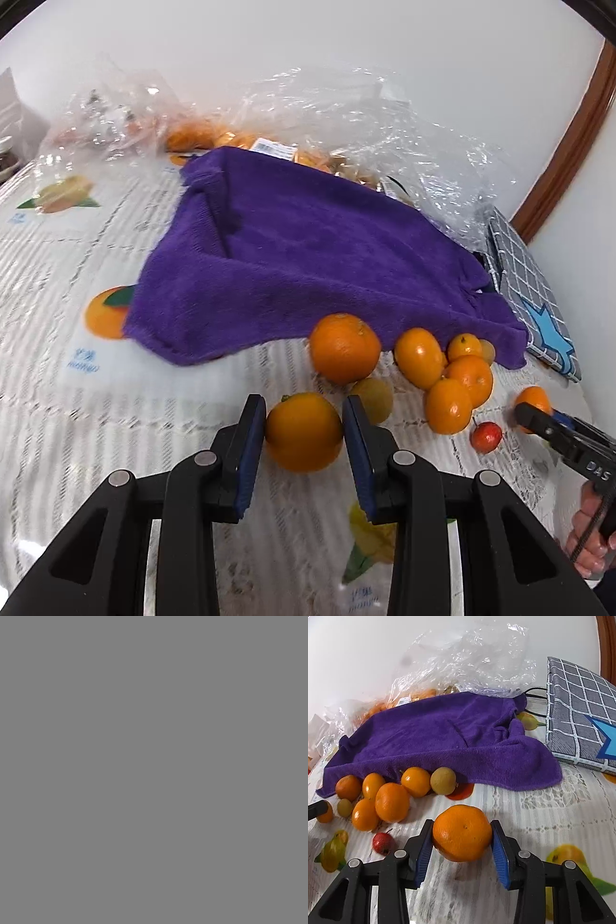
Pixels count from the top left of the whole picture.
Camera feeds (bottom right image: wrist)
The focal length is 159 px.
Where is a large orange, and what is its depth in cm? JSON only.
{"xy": [462, 833], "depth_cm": 9.6}
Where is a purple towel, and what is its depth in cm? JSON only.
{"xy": [438, 739], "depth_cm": 23.4}
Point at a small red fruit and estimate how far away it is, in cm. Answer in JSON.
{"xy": [383, 843], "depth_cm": 12.1}
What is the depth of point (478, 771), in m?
0.16
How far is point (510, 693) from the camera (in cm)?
23.0
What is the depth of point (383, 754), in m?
0.25
